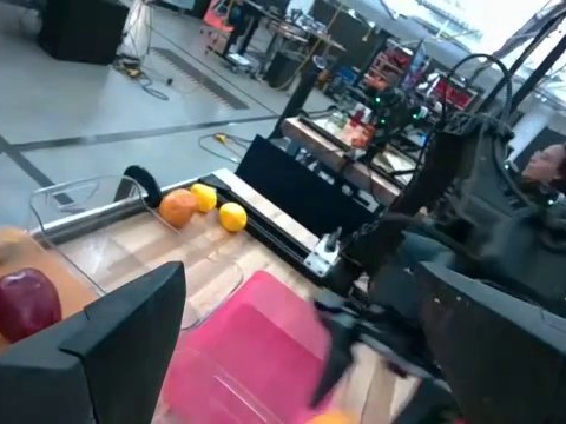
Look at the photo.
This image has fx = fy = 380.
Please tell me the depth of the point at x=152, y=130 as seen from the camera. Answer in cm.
294.5
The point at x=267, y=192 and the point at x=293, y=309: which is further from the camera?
point at x=267, y=192
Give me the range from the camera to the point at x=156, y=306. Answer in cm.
8.3
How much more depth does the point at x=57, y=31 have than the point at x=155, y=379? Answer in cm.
292.7
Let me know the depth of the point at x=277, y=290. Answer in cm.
62.4
